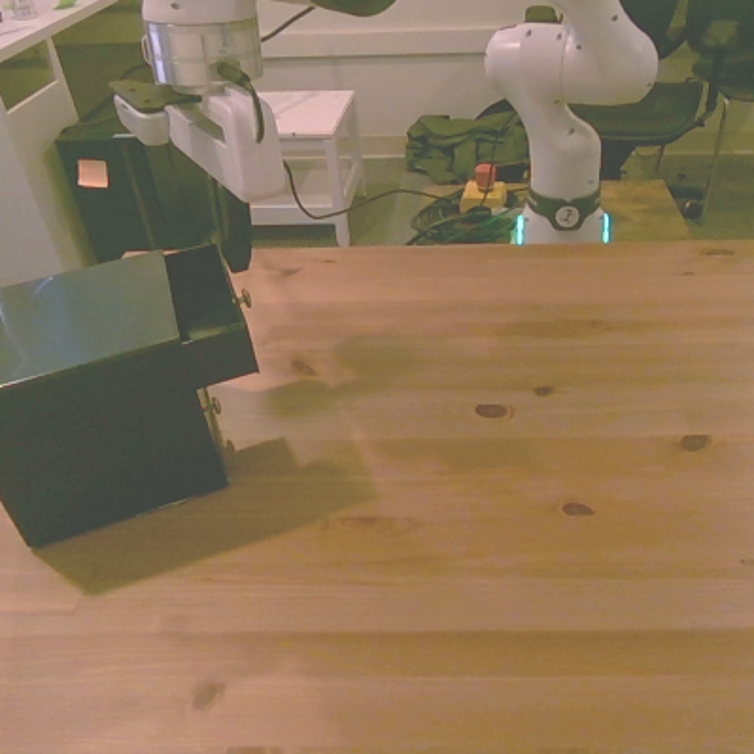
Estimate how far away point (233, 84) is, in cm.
55.4
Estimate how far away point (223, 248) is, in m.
0.67
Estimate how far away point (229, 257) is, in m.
0.67
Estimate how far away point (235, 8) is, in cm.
55.8
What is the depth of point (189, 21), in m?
0.54
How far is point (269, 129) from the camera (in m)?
0.55
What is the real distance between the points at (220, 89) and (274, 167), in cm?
7.7
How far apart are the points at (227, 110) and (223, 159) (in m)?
0.05
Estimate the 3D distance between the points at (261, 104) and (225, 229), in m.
0.14
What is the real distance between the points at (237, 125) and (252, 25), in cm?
9.5
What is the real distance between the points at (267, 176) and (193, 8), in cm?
13.2
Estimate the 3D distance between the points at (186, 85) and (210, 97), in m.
0.02
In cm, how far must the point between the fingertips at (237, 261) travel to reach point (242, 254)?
1.5
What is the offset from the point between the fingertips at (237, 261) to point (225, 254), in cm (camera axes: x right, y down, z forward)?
-0.6, -0.6, -1.5
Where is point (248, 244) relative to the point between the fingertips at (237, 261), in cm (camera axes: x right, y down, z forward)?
1.4, -1.5, -1.3
